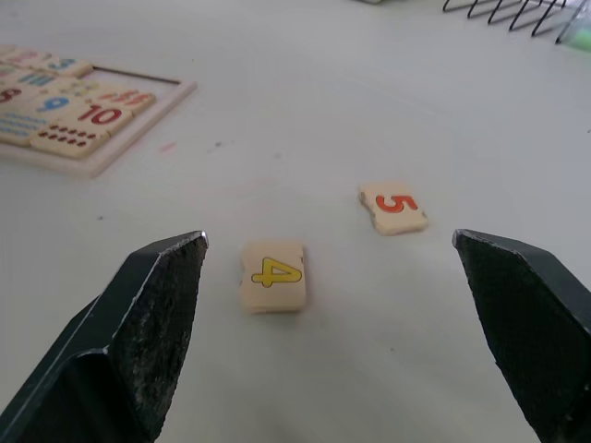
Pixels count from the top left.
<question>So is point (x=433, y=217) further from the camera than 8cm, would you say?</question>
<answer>yes</answer>
